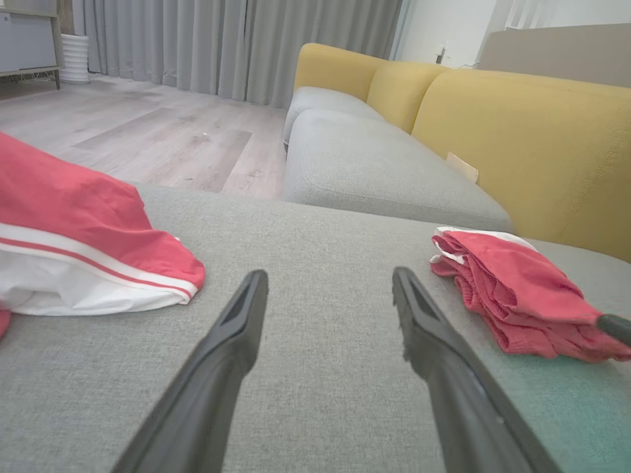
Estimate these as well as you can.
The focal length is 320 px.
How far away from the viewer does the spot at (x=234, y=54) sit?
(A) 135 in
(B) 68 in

(A) 135 in

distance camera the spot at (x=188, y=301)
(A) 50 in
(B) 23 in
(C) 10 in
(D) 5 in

(C) 10 in

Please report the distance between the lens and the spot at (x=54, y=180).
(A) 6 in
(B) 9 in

(B) 9 in

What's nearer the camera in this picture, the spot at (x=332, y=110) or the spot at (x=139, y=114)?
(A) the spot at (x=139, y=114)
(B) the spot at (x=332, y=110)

(B) the spot at (x=332, y=110)

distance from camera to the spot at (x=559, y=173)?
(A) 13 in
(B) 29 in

(B) 29 in

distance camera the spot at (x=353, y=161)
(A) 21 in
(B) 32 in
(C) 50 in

(B) 32 in

